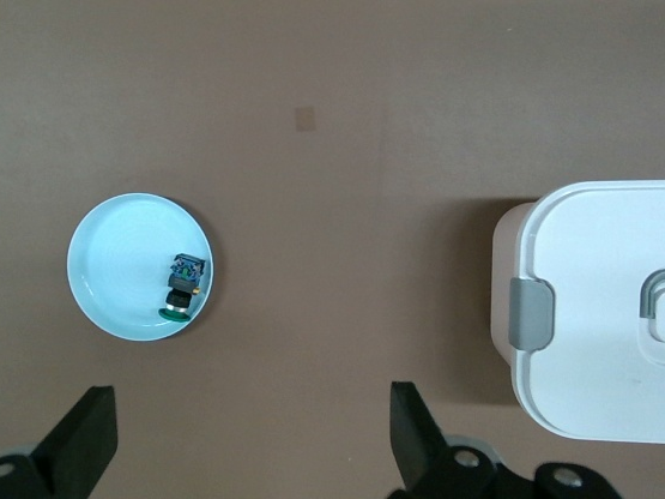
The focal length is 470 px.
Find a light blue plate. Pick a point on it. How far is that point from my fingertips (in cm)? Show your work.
Where the fingertips would meet: pixel (256, 392), depth ~ 16.4 cm
Light blue plate: pixel (115, 284), depth ~ 59.2 cm
Forward = object depth - fingertip depth = 59.2 - 16.4 = 42.8 cm
Right of the fingertips ~ -20.6 cm
Down from the fingertips ~ 2.5 cm
Straight-line distance = sqrt(forward**2 + right**2 + down**2) = sqrt(42.8**2 + (-20.6)**2 + 2.5**2) = 47.6 cm
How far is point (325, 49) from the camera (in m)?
0.564
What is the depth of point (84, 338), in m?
0.602
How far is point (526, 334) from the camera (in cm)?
41.4
